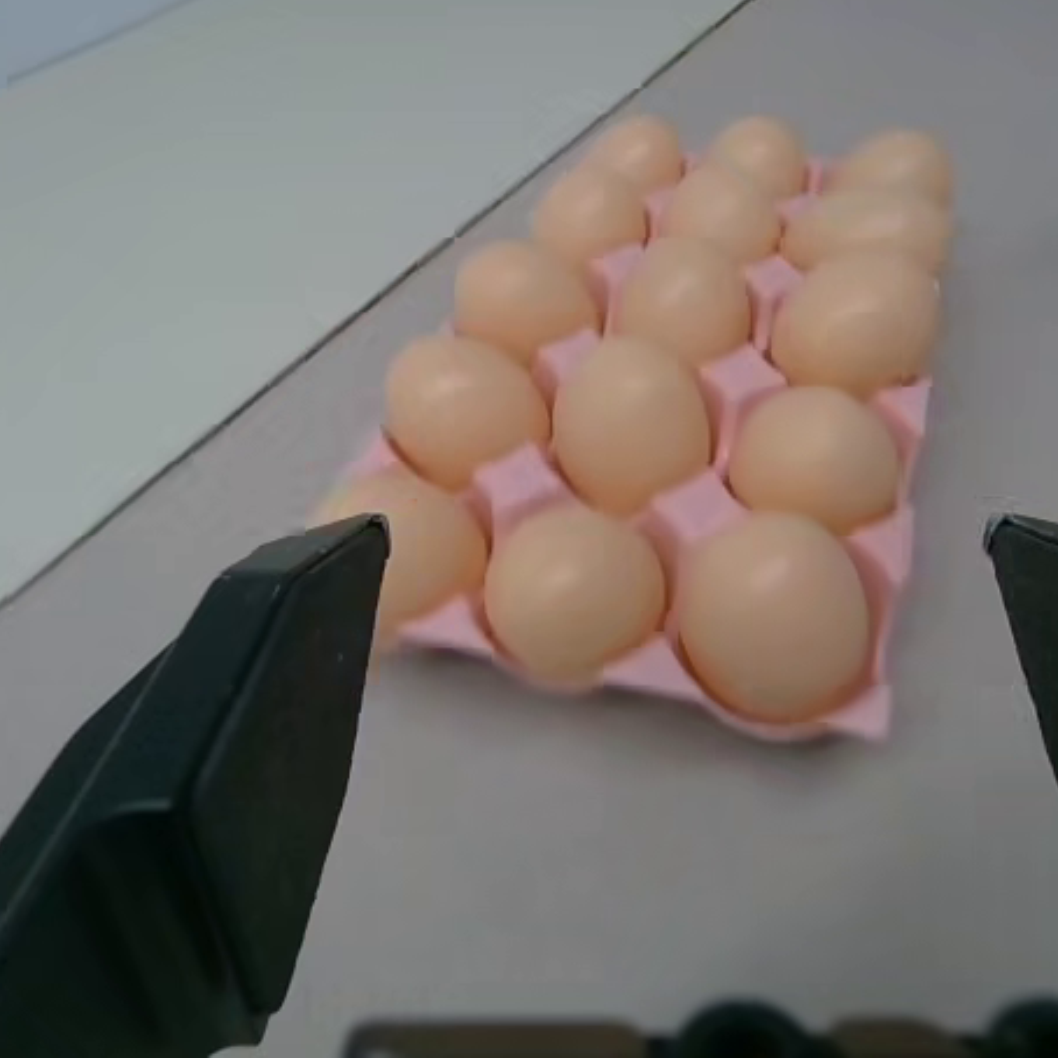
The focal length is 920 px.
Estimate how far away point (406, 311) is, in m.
0.322
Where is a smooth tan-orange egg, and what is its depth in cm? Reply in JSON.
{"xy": [772, 602], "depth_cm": 17.6}
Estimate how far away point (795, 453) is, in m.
0.194
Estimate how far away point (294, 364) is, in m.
0.307
